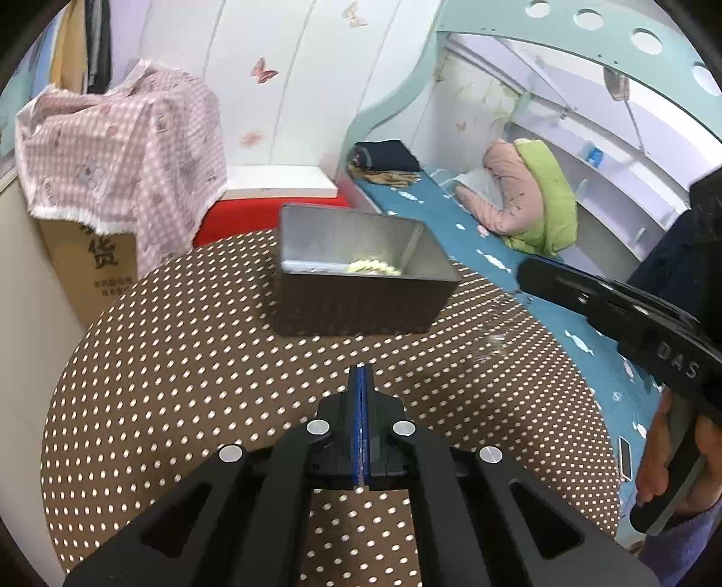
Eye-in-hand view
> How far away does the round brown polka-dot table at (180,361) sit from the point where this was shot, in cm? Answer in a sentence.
The depth of the round brown polka-dot table at (180,361) is 17.1 centimetres.
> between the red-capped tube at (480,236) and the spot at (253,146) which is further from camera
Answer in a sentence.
I don't see the red-capped tube anywhere in the frame.
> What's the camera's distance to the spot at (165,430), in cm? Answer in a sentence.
The camera sees the spot at (165,430) at a depth of 13.4 centimetres.
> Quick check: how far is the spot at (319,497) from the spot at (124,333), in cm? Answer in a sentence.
The segment joining the spot at (319,497) and the spot at (124,333) has a length of 19.5 centimetres.
